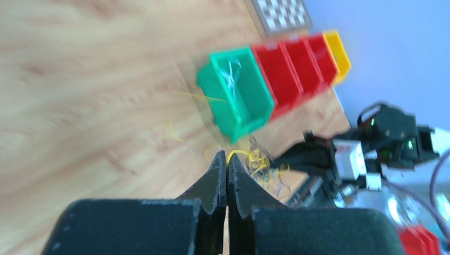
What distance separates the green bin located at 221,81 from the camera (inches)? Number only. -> 17.4
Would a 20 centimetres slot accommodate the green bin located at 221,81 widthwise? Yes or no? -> yes
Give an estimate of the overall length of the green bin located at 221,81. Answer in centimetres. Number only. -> 18.5
